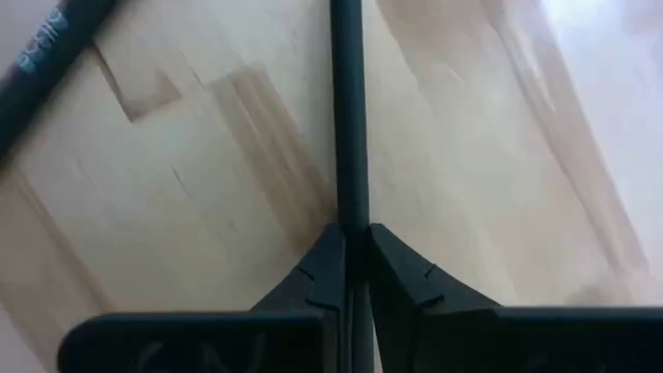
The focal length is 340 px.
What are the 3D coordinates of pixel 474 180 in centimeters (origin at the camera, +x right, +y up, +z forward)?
(5.3, 0.2, 12.1)

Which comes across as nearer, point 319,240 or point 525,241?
point 319,240

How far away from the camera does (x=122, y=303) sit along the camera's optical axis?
0.102 meters

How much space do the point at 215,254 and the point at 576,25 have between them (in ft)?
0.513

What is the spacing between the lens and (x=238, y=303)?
108 mm

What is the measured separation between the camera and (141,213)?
102 mm

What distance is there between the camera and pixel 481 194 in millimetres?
122

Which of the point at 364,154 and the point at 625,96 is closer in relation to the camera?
the point at 364,154

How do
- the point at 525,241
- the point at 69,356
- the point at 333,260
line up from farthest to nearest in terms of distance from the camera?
the point at 525,241
the point at 333,260
the point at 69,356

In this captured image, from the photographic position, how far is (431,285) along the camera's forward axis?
6.7 centimetres

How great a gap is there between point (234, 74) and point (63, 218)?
6.7 centimetres

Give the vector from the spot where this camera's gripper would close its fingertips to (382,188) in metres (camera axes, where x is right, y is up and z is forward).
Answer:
(0.008, 0.018, 0.006)

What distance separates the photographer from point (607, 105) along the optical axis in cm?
13.1

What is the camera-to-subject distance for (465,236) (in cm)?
12.1

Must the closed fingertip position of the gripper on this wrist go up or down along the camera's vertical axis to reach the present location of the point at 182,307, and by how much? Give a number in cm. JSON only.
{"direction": "down", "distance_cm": 2.0}

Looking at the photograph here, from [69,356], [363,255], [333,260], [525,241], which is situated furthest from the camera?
[525,241]

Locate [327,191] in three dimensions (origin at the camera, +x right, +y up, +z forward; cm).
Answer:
(0.0, -0.2, 11.2)

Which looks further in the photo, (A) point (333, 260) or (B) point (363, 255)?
(B) point (363, 255)

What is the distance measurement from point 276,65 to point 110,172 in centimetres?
6.0

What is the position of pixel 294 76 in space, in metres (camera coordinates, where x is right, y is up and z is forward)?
(-0.011, 0.036, 0.110)

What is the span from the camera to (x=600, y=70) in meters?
0.130

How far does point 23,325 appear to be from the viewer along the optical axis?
0.319 feet

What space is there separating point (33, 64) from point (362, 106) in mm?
96

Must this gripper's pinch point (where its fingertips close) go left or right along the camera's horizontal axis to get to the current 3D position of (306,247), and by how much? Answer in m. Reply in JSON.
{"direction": "left", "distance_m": 0.018}

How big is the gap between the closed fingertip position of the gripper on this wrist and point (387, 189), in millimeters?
21

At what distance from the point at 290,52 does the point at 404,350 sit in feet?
0.301

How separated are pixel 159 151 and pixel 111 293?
0.045 m
